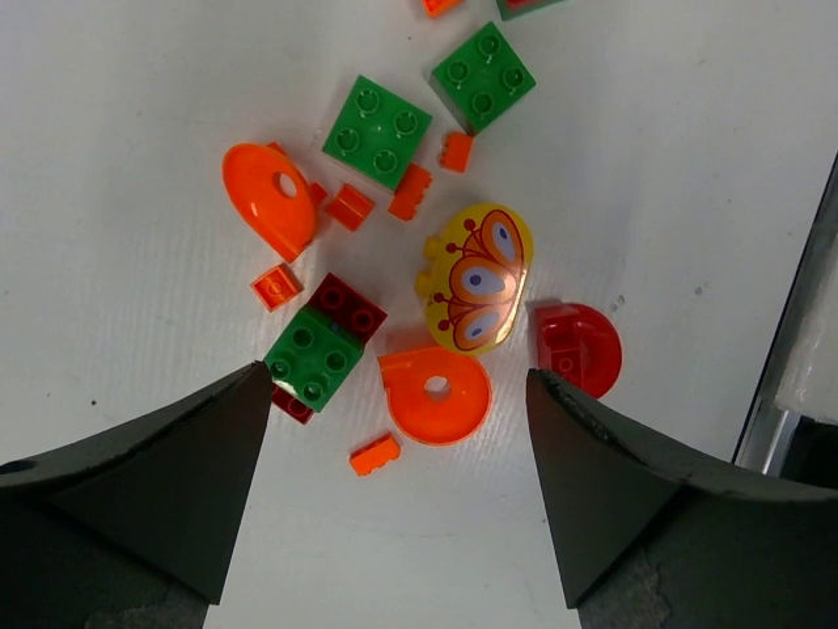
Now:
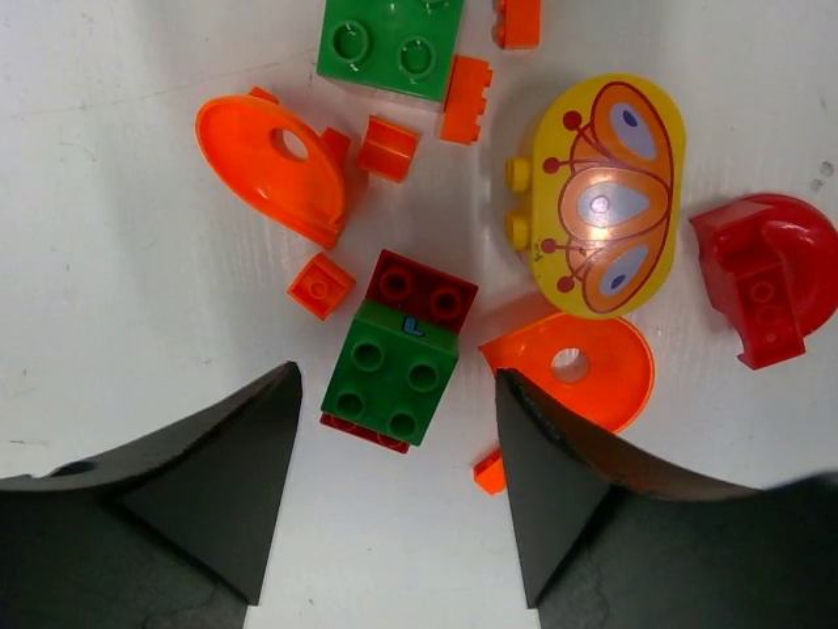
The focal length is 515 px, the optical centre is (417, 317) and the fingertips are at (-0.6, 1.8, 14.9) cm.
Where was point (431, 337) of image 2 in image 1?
[347, 339]
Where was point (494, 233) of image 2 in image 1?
[406, 281]
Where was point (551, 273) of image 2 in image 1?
[436, 315]
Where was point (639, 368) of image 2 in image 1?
[481, 399]
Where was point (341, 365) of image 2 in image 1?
[282, 339]
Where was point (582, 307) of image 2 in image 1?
[450, 343]
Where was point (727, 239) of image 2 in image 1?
[553, 326]
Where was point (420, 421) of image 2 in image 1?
[325, 393]
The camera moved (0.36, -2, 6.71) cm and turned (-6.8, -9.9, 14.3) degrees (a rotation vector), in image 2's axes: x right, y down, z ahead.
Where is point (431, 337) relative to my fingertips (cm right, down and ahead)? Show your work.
Match in image 1: (347, 339)
Lens distortion: small
Without the rotation = (347, 339) rotated by (6.8, 9.9, -14.3) degrees = (436, 284)
Disparity in y = 284 − 337 = -53 px
Pixels from centre = 284 − 317 = -33 px
Depth = (focal length × move down − pixels from centre × move ahead) ÷ disparity = (515 × (-2) − (-33) × 6.71) ÷ (-53) = (-1030 − (-221.43)) ÷ (-53) = -808.57 ÷ (-53) = 15.3 cm
Right of the camera = (x − centre x) × depth ÷ focal length = (431 − 417) × 15.3 ÷ 515 = 0.4 cm
Down from the camera = (y − centre y) × depth ÷ focal length = (337 − 317) × 15.3 ÷ 515 = 0.6 cm
From the fingertips = (right, down, depth) − fingertips = (0.4, 0.6, 15.3) − (-0.6, 1.8, 14.9) = (1.0, -1.2, 0.4) cm
Between the fingers? maybe
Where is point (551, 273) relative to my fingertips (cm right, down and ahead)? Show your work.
Match in image 1: (436, 315)
Lens distortion: small
Without the rotation = (436, 315) rotated by (6.8, 9.9, -14.3) degrees = (517, 237)
Disparity in y = 237 − 273 = -36 px
Pixels from centre = 237 − 317 = -80 px
Depth = (focal length × move down − pixels from centre × move ahead) ÷ disparity = (515 × (-2) − (-80) × 6.71) ÷ (-36) = (-1030 − (-536.8)) ÷ (-36) = -493.2 ÷ (-36) = 13.7 cm
Right of the camera = (x − centre x) × depth ÷ focal length = (551 − 417) × 13.7 ÷ 515 = 3.6 cm
Down from the camera = (y − centre y) × depth ÷ focal length = (273 − 317) × 13.7 ÷ 515 = -1.2 cm
From the fingertips = (right, down, depth) − fingertips = (3.6, -1.2, 13.7) − (-0.6, 1.8, 14.9) = (4.2, -3.0, -1.2) cm
Between the fingers? no
